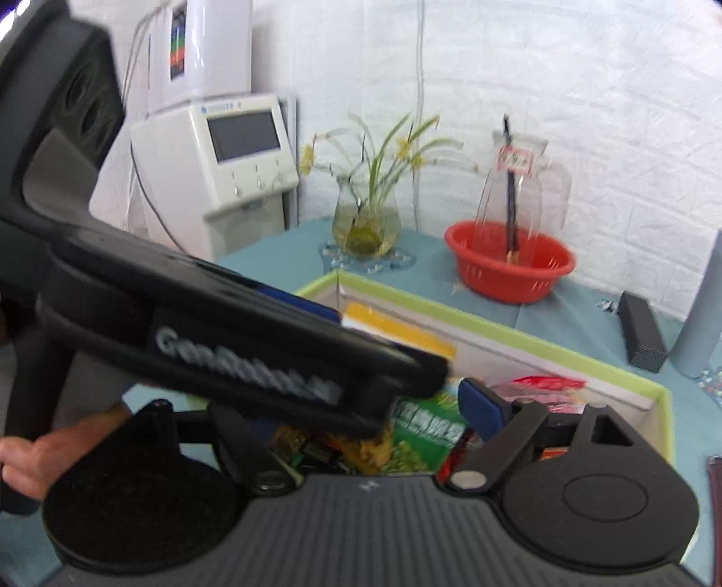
Which sits further from the lens, the point at 118,185 or the point at 399,90?
The point at 118,185
Distance of the point at 201,175 from the lens? Write numbers in words.
Five hundred thirty-seven millimetres
How far is the point at 499,162 away from the point at 384,39? Write numbers in words.
Three hundred thirty-six millimetres
